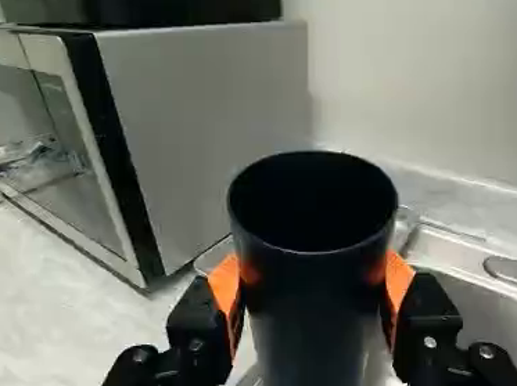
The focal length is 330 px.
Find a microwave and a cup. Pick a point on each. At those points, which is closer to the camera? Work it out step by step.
Microwave: pixel (117, 136), depth ≈ 33.3 cm
Cup: pixel (311, 212), depth ≈ 19.7 cm
Compare the depths: 19.7 < 33.3
Closer to the camera: cup
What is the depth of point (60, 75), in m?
0.30
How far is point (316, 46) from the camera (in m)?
0.62
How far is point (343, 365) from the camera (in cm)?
17.1
